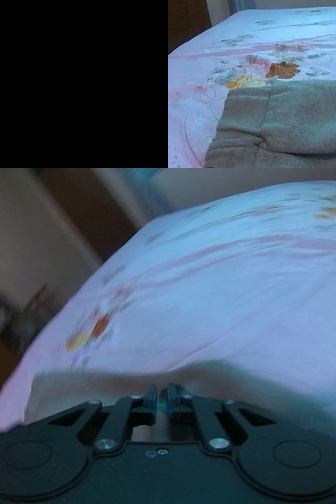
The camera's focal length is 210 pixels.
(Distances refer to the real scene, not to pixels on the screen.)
est. distance the spot at pixel (322, 159) to the spot at pixel (224, 14)	1.856 meters.
est. distance the spot at pixel (282, 165) to the spot at pixel (257, 4)	1.769 meters.
est. distance the spot at pixel (322, 154) to the spot at pixel (181, 124)	0.191 meters.
